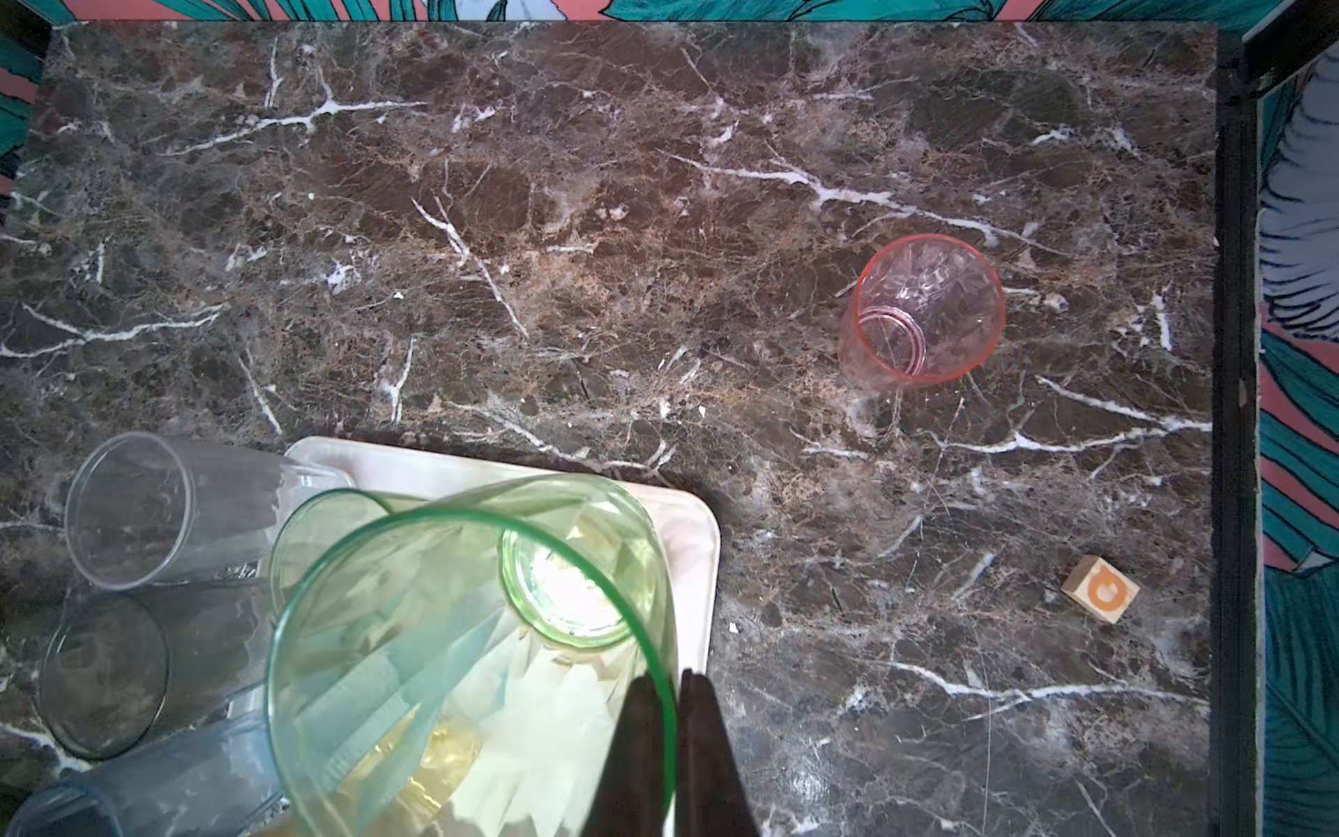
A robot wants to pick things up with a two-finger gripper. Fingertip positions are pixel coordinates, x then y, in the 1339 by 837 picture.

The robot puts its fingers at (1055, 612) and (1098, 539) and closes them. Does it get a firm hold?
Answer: Yes

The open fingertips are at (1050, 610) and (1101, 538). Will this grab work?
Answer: Yes

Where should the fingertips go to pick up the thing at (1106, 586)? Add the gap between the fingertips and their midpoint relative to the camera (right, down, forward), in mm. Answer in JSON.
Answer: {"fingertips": [[1058, 561], [1127, 614]], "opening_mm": 52, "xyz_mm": [298, 101, 325]}

